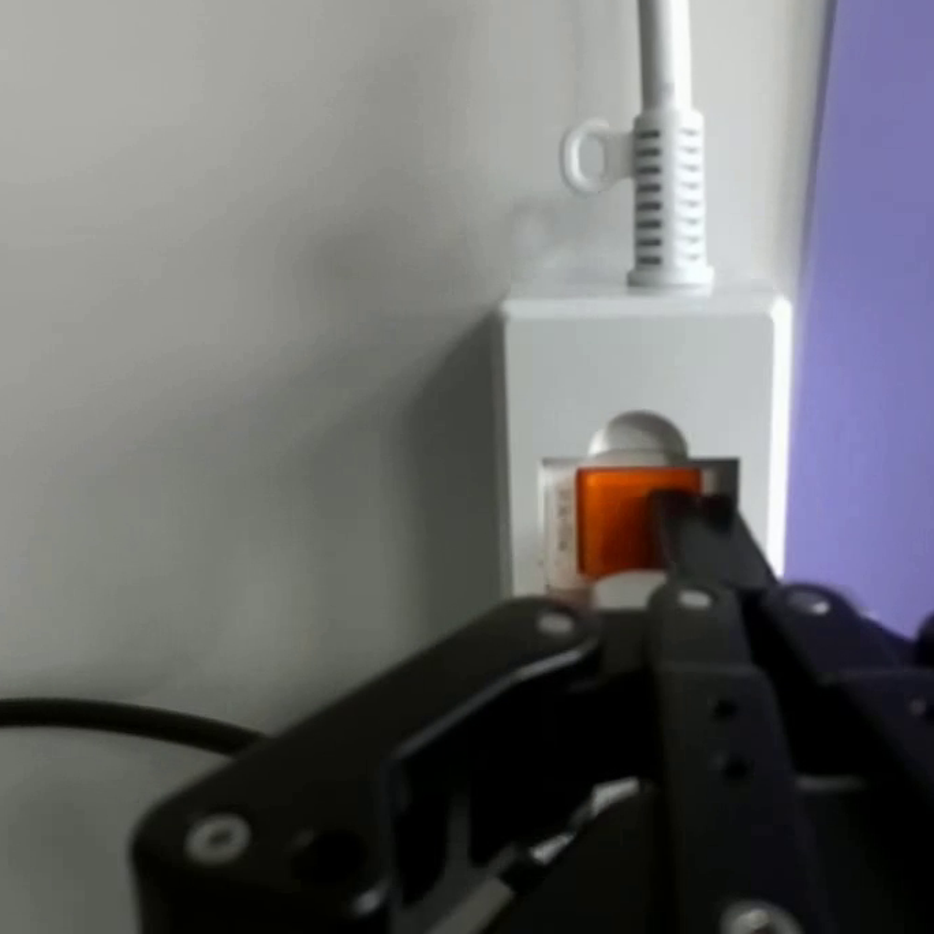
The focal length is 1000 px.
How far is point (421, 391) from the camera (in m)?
0.213
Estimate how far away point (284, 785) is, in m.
0.092
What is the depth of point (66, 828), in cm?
26.3
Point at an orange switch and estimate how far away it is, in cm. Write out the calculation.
Pixel: (616, 542)
Opposite edges: (639, 467), (639, 568)
Span in pixels = 568 - 467 = 101 px
True span ≈ 1.7 cm
Distance from the camera = focal length · true span / span in pixels = 1000 · 1.7 / 101 = 16.8 cm
